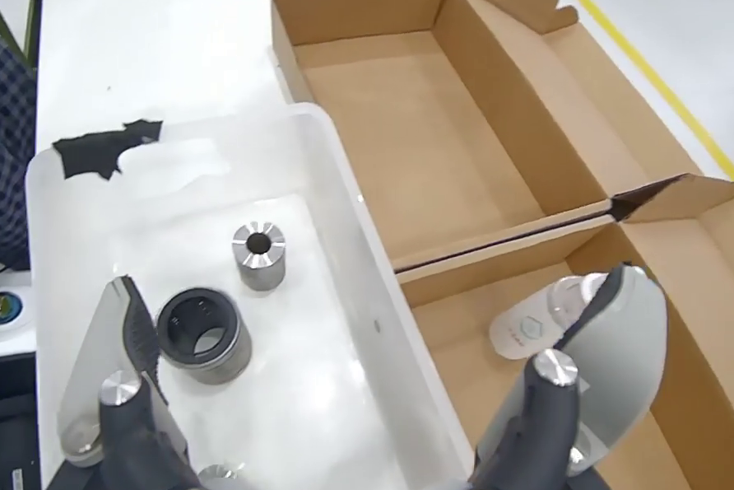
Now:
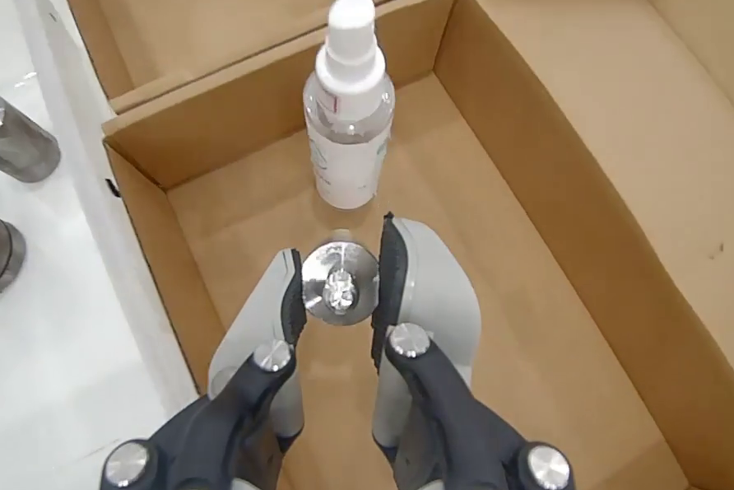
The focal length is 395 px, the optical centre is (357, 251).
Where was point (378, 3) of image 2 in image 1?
[561, 223]
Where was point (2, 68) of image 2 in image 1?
[244, 193]
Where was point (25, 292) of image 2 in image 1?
[248, 387]
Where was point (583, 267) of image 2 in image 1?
[679, 429]
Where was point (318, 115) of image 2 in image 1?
[561, 314]
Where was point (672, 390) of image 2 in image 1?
out of view
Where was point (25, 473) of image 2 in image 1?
out of view
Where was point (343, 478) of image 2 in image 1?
out of view
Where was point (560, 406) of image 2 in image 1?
out of view
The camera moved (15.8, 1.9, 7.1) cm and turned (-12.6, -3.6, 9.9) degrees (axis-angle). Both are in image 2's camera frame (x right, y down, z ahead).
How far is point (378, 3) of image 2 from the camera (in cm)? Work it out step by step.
In image 1: (561, 223)
Lens distortion: small
Corrected for the turn = (561, 223) rotated by (12.6, 3.6, -9.9) degrees = (589, 90)
Shift in x = 589 - 378 = 211 px
Pixels from centre = 589 - 357 = 232 px
Depth = (focal length × move right - pixels from centre × move ahead) / shift = (395 × 15.8 - 232 × 7.1) / 211 = (6241 - 1647.2) / 211 = 4593.8 / 211 = 21.8 cm
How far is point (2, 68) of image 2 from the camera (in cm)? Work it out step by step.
In image 1: (244, 193)
Lens distortion: too large to triangulate
Depth ≈ 26.1 cm
